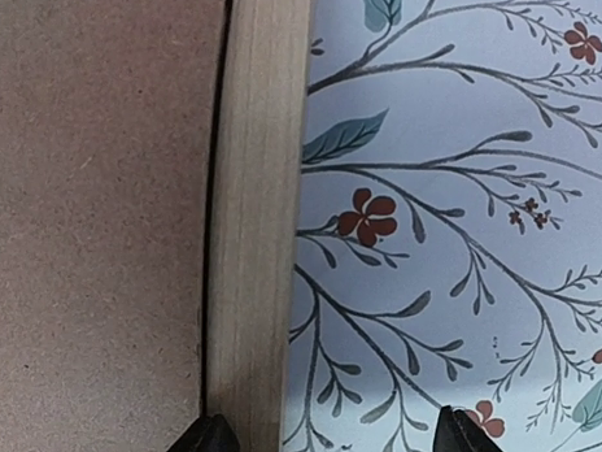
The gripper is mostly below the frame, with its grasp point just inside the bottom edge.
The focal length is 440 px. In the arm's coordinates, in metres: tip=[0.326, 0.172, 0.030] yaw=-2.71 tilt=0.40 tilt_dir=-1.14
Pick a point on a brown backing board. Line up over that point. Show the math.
Brown backing board: pixel (59, 107)
Spot straight below the gripper: (328, 386)
Error right in the picture ≈ -0.064 m
Error up in the picture ≈ 0.080 m
Picture right, in the arm's axes = (cos(yaw), sin(yaw)) = (cos(-2.71), sin(-2.71)) = (-0.908, -0.418)
Picture up, in the arm's axes = (-sin(yaw), cos(yaw)) = (0.418, -0.908)
Move = error right * picture right + error up * picture up = -0.064 * (-0.908, -0.418) + 0.080 * (0.418, -0.908) = (0.092, -0.046) m
Goal = tip + move = (0.326, 0.172) + (0.092, -0.046) = (0.418, 0.126) m
Length of the move = sqrt(0.092^2 + (-0.046)^2) = 0.103 m
Lined up already (within 0.02 m)? 0.103 >= 0.02, so no
